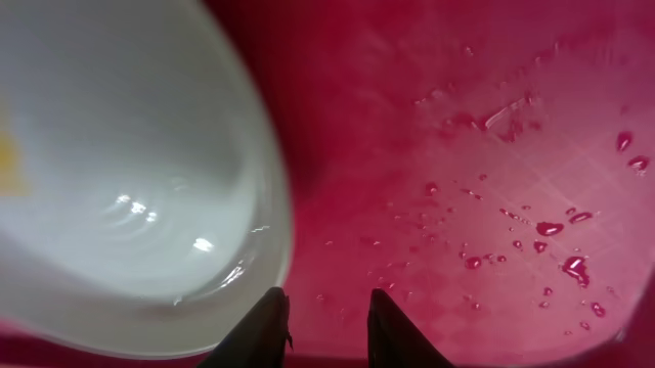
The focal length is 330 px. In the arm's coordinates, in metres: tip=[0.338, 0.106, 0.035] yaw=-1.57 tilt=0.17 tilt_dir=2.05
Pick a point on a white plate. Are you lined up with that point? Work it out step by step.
White plate: at (146, 216)
Spot straight below the gripper: (339, 226)
Gap right in the picture ≈ -0.077 m
Gap up in the picture ≈ 0.000 m
Picture right, in the arm's axes = (cos(yaw), sin(yaw)) = (cos(-1.57), sin(-1.57)) = (0.001, -1.000)
Picture up, in the arm's axes = (-sin(yaw), cos(yaw)) = (1.000, 0.001)
Move = gap right · picture right + gap up · picture up = -0.077 · (0.001, -1.000) + 0.000 · (1.000, 0.001) = (0.000, 0.077) m
New position = tip + move = (0.338, 0.106) + (0.000, 0.077) = (0.338, 0.183) m
Distance to move = √(0.000² + 0.077²) = 0.077 m
Lined up (within 0.02 m)? 0.077 ≥ 0.02, so no
